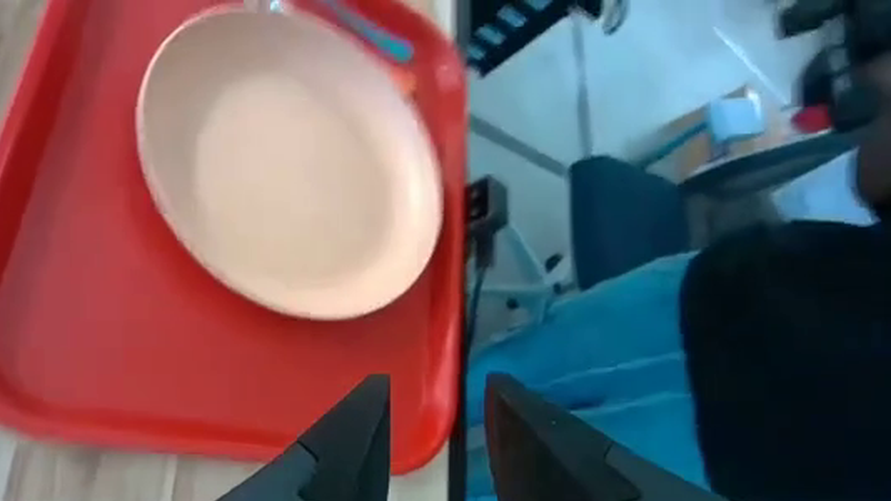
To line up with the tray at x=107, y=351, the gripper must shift left.
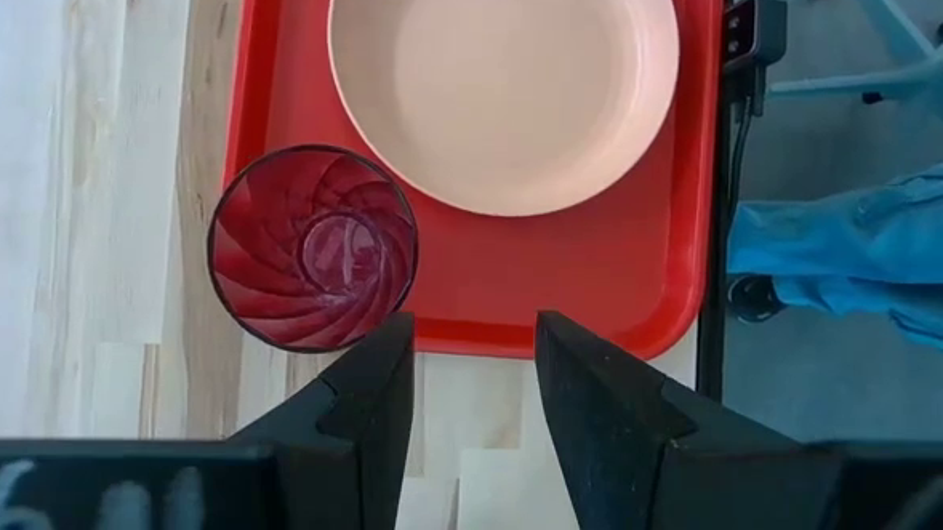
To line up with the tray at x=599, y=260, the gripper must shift right.
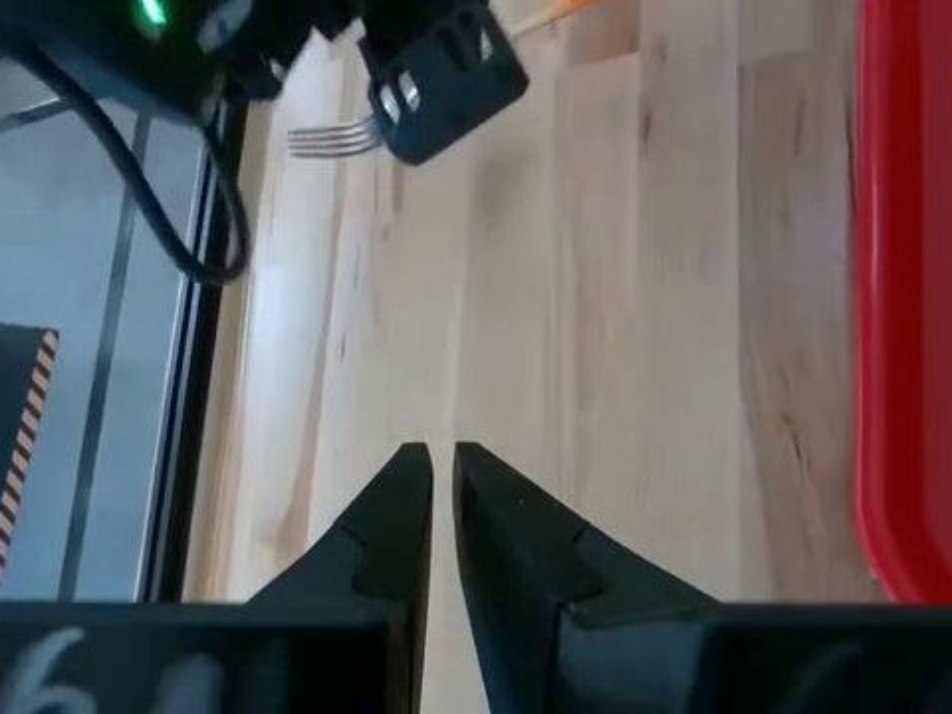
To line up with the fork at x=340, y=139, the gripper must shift left.
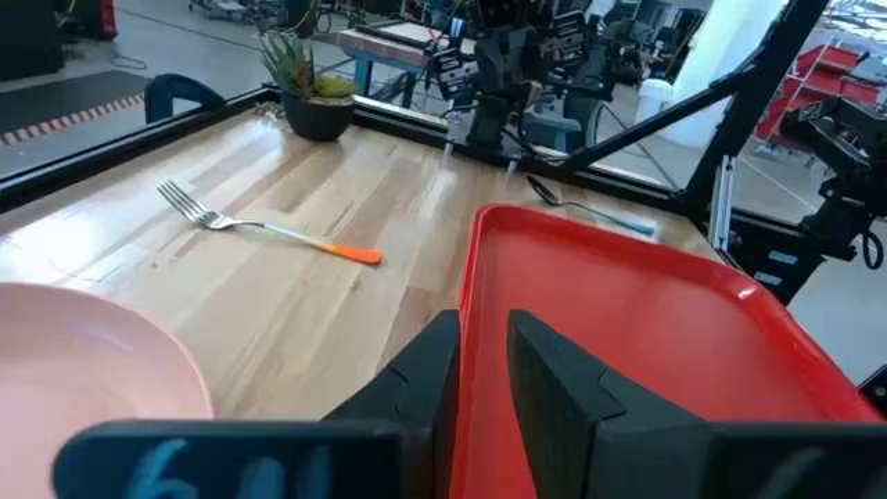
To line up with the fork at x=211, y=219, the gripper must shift left.
